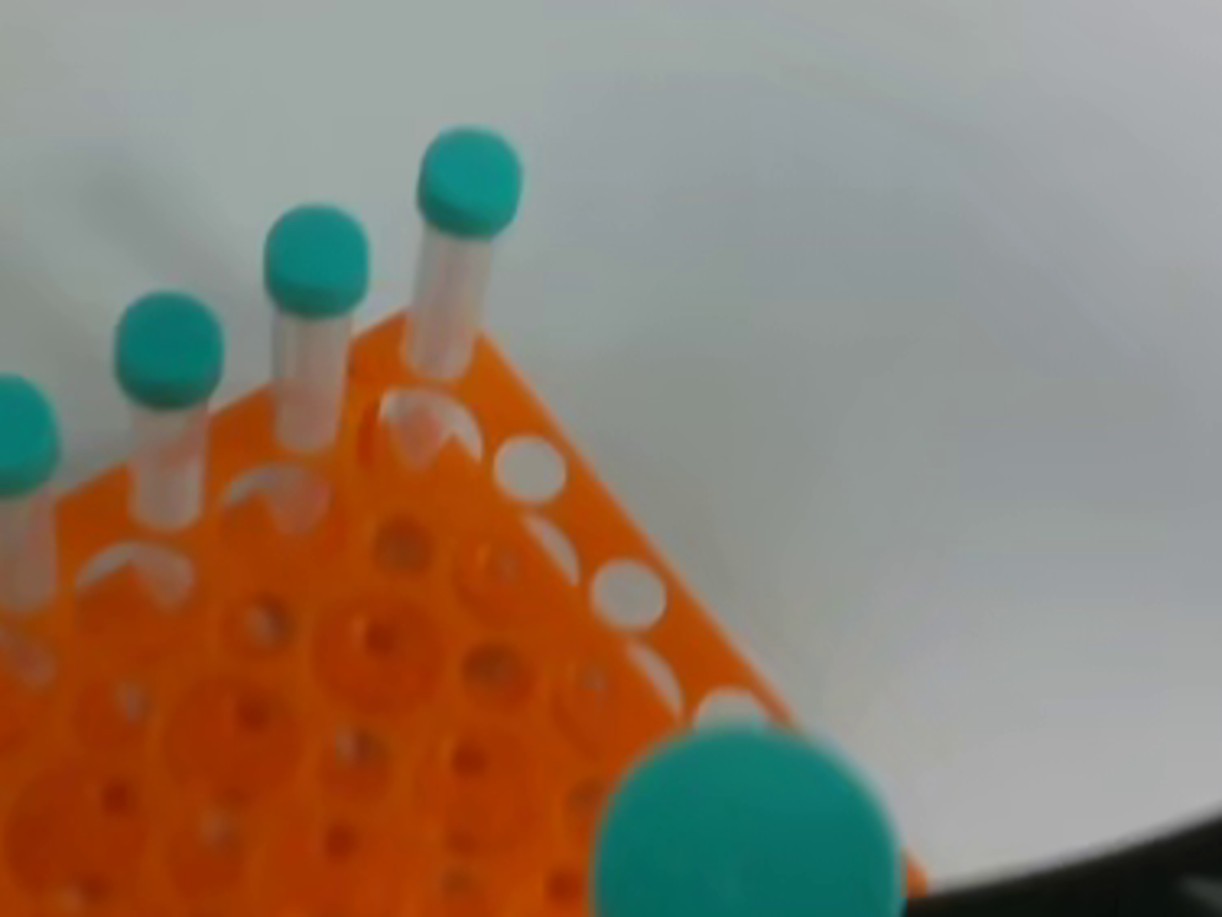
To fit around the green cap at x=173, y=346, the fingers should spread 20 millimetres.
